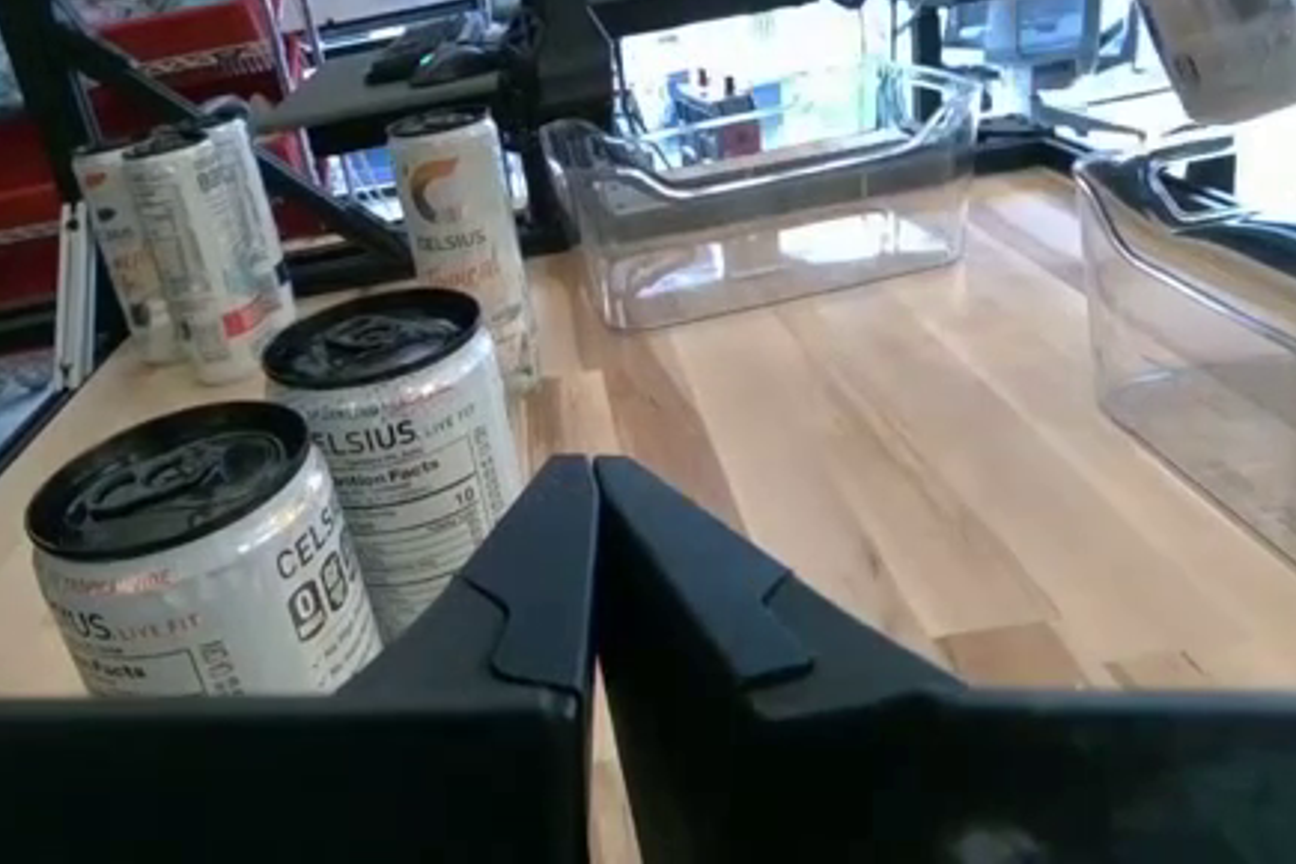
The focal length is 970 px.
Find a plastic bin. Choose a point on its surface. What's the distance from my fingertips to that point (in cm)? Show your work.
Where the fingertips would meet: at (602, 492), depth ≈ 10.9 cm
Plastic bin: at (779, 204), depth ≈ 58.9 cm
Forward = object depth - fingertip depth = 58.9 - 10.9 = 48.0 cm
Right of the fingertips ≈ 15.4 cm
Down from the fingertips ≈ -9.4 cm
Total distance = sqrt(forward^2 + right^2 + down^2) = sqrt(48.0^2 + 15.4^2 + (-9.4)^2) = 51.3 cm
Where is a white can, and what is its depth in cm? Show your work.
Pixel: (448, 150)
Edge pixels: (414, 263), (516, 244)
Size in pixels = sqrt((516 - 414)^2 + (263 - 244)^2) = 104 px
True size ≈ 5.5 cm
Depth = focal length * true size / size in pixels = 970 * 5.5 / 104 = 51.3 cm
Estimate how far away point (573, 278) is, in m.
0.685
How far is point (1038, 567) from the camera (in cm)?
33.7
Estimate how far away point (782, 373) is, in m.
0.499
